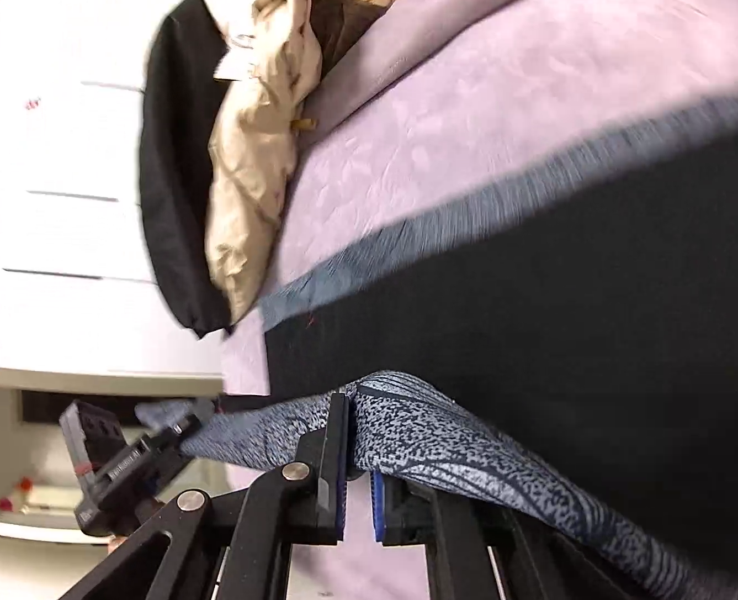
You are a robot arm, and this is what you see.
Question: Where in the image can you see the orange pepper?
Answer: I can't see the orange pepper here.

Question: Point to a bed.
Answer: (474, 108)

